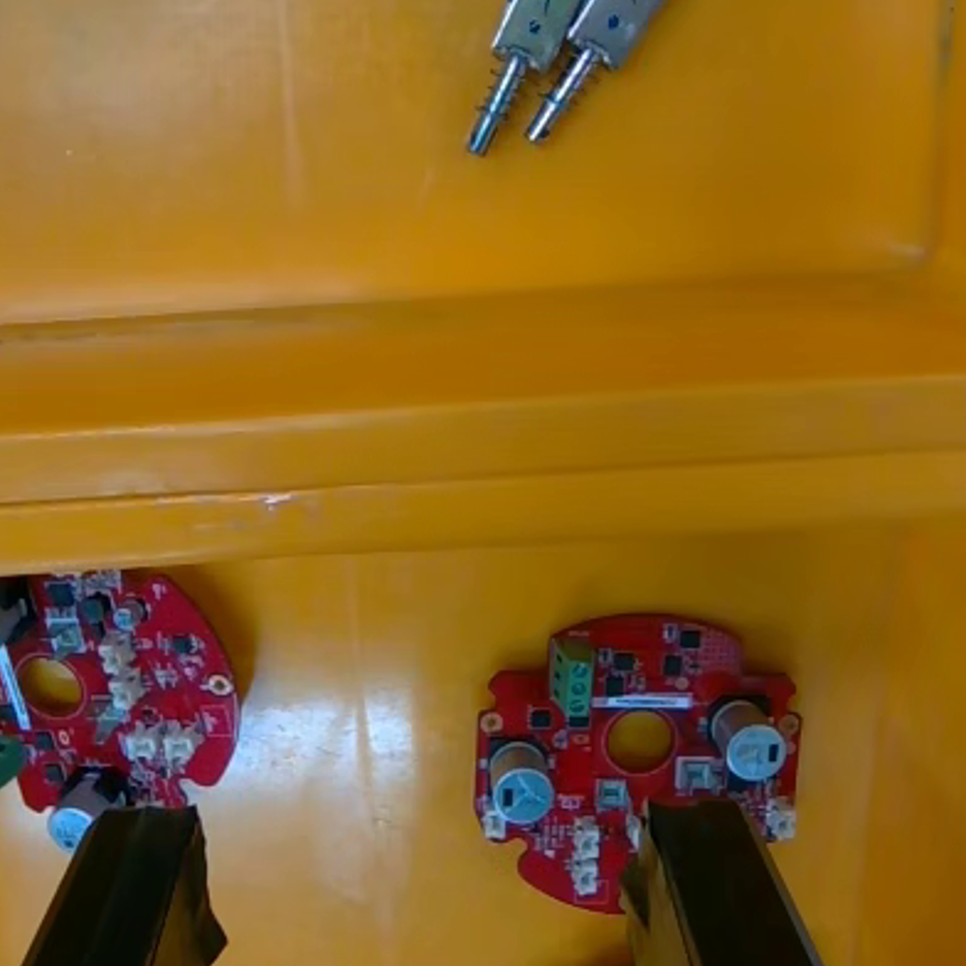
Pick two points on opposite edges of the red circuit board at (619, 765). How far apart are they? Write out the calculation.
Actual size ~ 9.2 cm
Edges: (476, 765), (797, 765)
Size in the image = 797 - 476 = 321 px
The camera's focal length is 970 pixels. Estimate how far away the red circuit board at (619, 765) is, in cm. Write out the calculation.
Distance = focal length * actual size / size in the image = 970 * 9.2 / 321 = 27.8 cm
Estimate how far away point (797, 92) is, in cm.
22.3
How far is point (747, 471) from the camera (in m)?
0.18
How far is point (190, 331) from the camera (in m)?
0.23
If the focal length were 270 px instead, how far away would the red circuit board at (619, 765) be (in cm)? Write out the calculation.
Distance = focal length * actual size / size in the image = 270 * 9.2 / 321 = 7.7 cm
